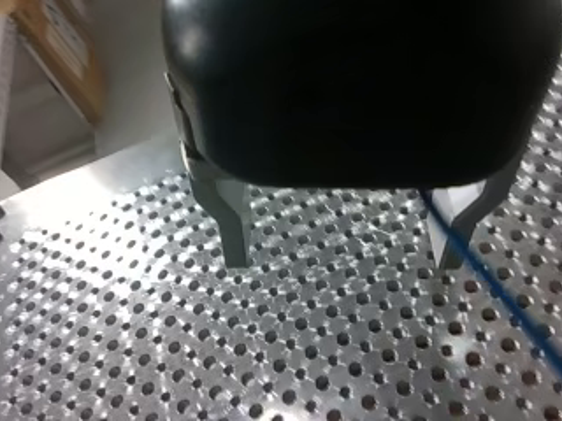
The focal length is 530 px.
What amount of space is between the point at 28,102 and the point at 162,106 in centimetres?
38.8

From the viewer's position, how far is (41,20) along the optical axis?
1.608 meters

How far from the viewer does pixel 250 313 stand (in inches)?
13.22

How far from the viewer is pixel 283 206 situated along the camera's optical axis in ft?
1.262

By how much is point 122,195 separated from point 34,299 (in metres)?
0.103

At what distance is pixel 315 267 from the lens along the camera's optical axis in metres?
0.343

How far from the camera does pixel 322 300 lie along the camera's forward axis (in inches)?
12.84

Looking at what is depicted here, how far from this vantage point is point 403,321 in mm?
302

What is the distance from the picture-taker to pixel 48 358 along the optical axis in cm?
36.1

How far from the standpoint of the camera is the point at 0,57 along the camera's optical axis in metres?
1.215

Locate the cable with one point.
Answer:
(520,314)

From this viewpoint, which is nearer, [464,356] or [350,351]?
[464,356]

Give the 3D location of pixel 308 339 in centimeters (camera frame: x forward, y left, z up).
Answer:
(31.3, -1.6, -7.6)

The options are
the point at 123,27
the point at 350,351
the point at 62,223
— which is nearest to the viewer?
the point at 350,351

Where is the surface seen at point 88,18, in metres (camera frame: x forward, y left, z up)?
(2.186, 0.760, 0.761)

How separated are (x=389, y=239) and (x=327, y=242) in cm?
4.1

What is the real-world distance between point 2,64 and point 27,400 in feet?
3.479

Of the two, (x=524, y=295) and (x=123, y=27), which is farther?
(x=123, y=27)
